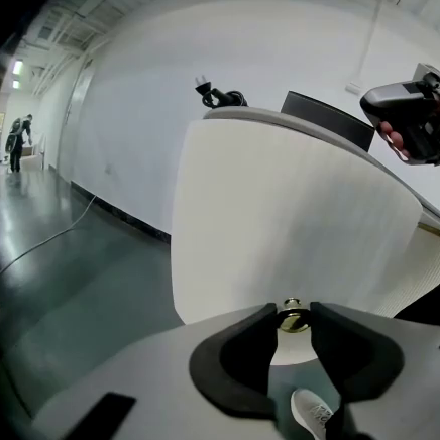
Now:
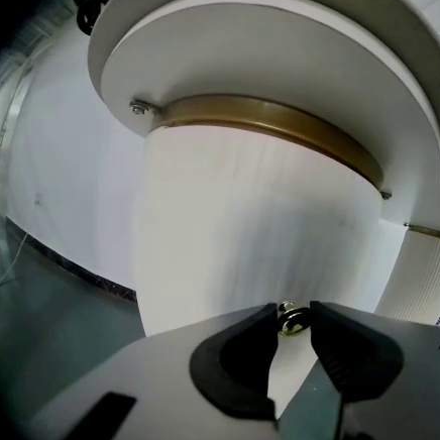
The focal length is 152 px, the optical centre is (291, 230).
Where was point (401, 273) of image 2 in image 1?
[402, 264]
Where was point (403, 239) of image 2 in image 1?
[412, 234]
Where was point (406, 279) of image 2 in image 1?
[405, 269]
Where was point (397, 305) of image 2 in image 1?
[394, 291]
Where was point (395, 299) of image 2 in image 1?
[393, 285]
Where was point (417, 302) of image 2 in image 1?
[411, 291]
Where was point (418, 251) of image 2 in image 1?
[420, 247]
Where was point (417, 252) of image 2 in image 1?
[419, 247]
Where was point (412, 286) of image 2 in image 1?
[409, 276]
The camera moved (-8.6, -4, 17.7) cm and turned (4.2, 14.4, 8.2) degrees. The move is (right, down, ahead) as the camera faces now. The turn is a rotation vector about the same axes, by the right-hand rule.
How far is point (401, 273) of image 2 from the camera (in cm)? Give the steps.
In image 1: (402, 264)
Lens distortion: too large to triangulate
Depth ≈ 56.5 cm
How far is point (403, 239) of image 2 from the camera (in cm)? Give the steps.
In image 1: (412, 234)
Lens distortion: too large to triangulate
Depth ≈ 59.0 cm
